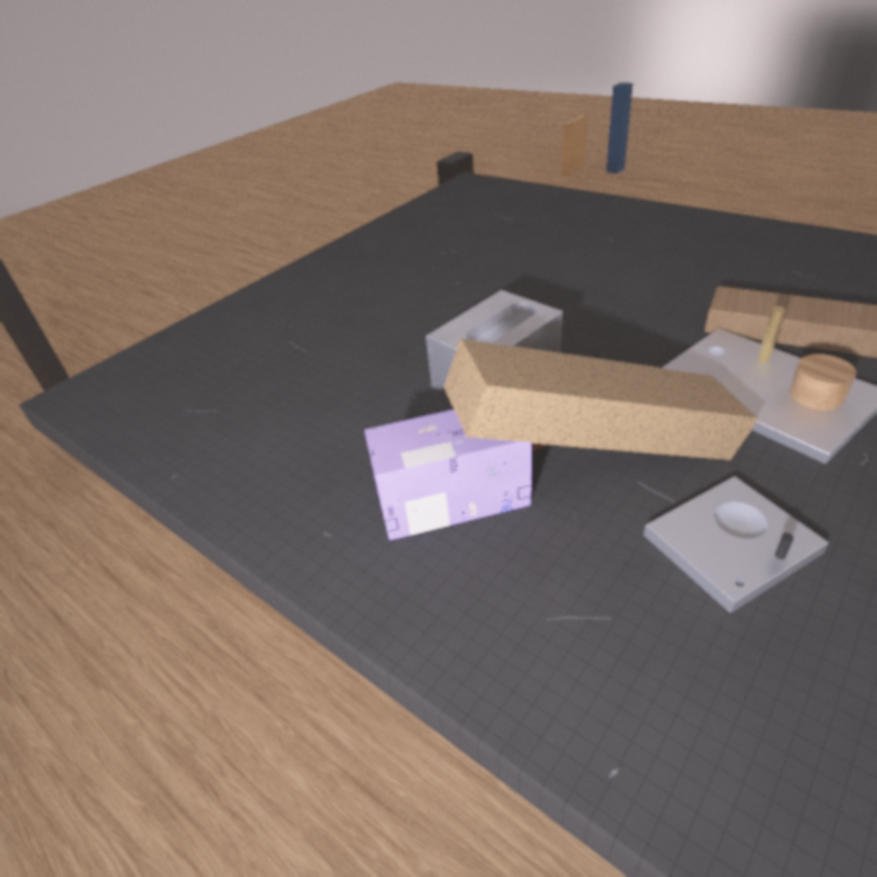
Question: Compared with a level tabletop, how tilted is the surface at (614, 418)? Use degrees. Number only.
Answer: 90

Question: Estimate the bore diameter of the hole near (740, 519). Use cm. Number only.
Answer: 3.1

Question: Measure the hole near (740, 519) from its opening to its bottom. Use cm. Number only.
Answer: 0.7

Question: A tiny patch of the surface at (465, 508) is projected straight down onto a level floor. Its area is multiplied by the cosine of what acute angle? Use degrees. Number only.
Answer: 90

